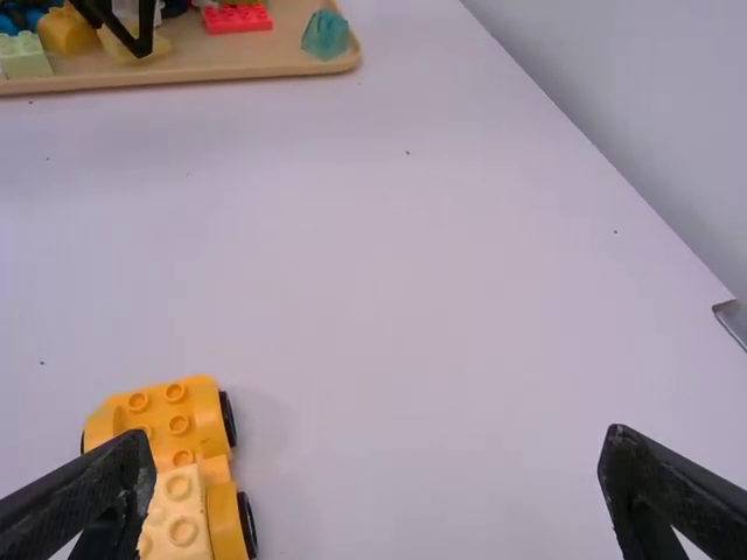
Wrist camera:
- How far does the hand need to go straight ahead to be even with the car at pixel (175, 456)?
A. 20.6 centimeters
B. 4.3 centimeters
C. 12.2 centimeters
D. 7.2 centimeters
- D.
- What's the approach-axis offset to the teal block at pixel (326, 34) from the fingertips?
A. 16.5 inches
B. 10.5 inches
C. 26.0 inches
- A.
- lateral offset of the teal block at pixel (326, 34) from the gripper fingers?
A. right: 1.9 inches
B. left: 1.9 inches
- B.
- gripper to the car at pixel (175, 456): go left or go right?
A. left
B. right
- A.
